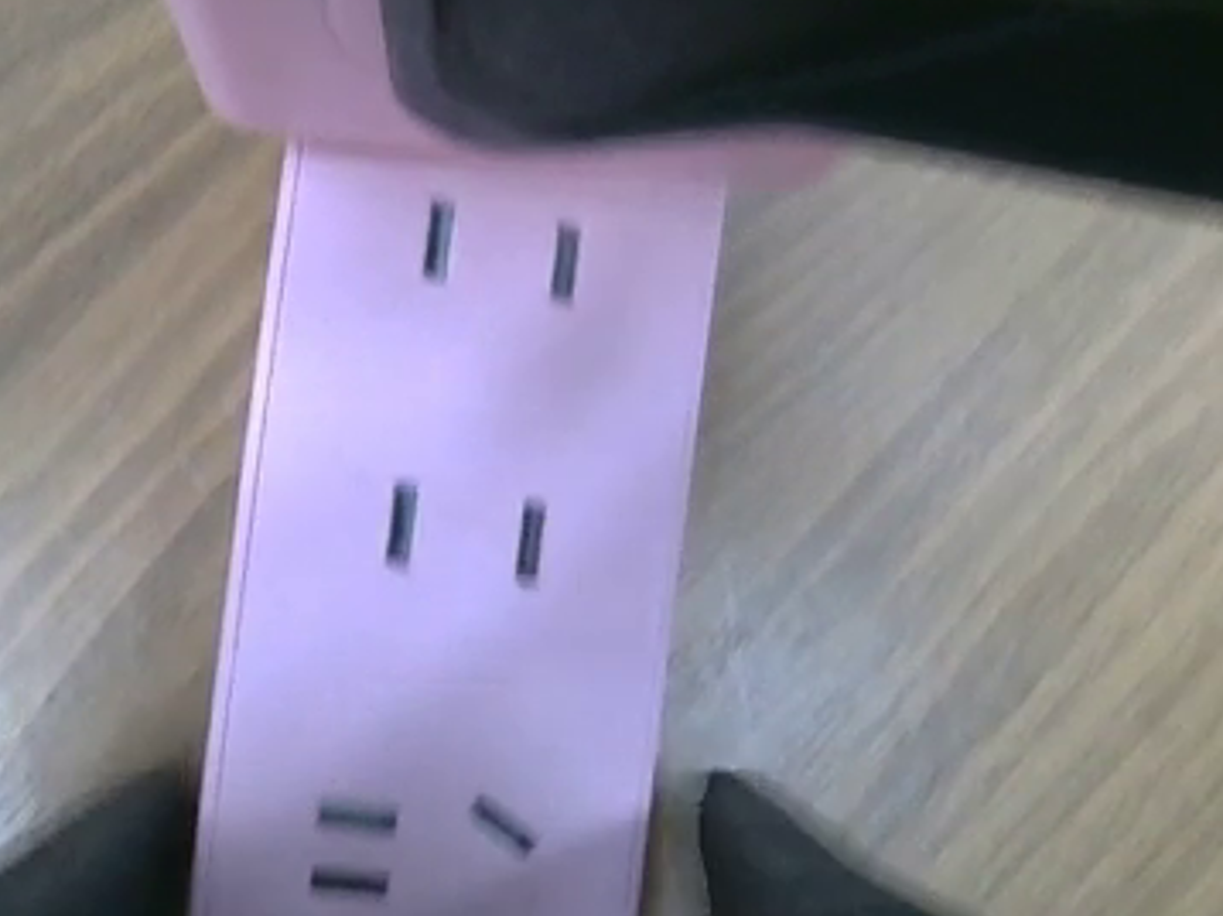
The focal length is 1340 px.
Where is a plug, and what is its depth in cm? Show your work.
Pixel: (479, 357)
Edges: (223, 653), (660, 705)
Apparent size = sqrt((660 - 223)^2 + (705 - 653)^2) = 440 px
Actual size: about 4.4 cm
Distance from the camera = focal length * actual size / apparent size = 1340 * 4.4 / 440 = 13.4 cm
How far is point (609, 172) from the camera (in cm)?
13.4
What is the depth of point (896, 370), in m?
0.17
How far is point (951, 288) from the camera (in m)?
0.17
